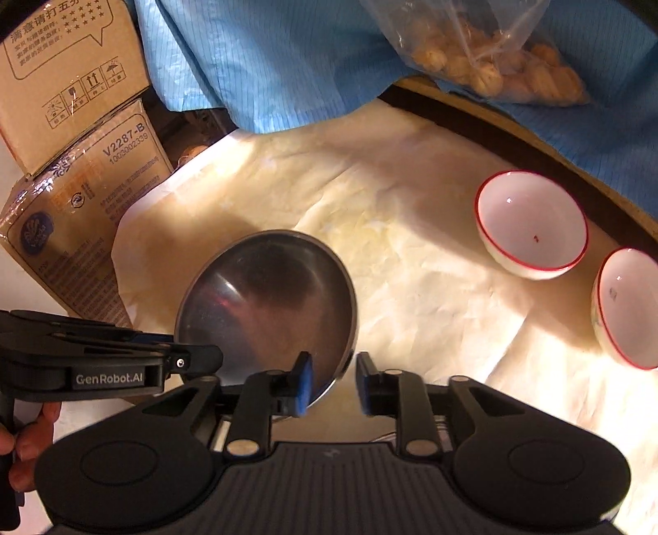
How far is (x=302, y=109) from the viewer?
0.910 feet

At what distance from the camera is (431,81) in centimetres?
21.9

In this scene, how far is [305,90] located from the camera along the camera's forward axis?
0.273 m

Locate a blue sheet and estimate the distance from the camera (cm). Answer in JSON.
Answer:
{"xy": [287, 57], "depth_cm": 24.5}

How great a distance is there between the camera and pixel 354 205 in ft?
0.847

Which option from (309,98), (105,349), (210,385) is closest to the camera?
(210,385)

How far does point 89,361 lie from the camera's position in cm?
8.8

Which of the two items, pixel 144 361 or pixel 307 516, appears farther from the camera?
pixel 144 361

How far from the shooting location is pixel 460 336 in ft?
0.618

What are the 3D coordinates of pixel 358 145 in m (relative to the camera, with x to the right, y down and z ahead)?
(0.026, -0.144, 0.291)

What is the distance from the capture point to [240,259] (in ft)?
0.617

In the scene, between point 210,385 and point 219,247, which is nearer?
point 210,385

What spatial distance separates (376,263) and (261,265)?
3.50 inches

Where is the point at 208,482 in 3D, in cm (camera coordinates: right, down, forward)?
(-2.3, 3.6, 4.3)

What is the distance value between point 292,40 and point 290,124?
0.096 metres

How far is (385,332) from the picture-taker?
0.673 feet

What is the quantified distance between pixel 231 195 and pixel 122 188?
127mm

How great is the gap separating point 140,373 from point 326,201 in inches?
8.30
